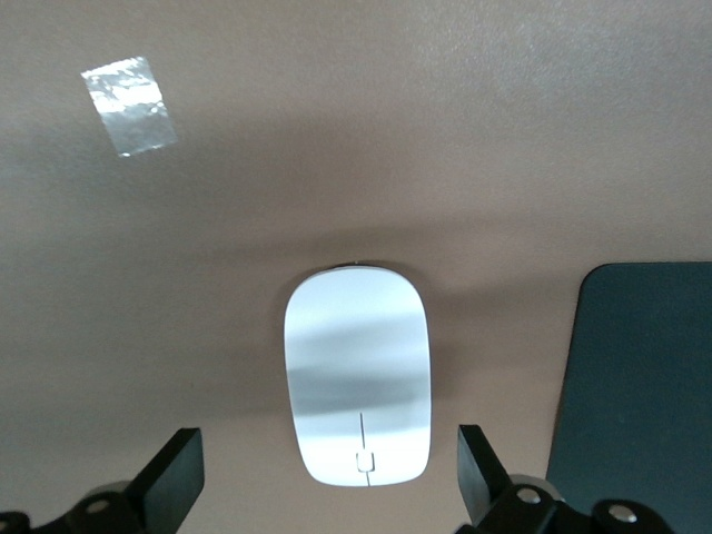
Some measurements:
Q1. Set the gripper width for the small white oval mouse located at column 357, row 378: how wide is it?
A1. 2.4 in

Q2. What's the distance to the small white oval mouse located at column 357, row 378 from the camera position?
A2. 7.2 in

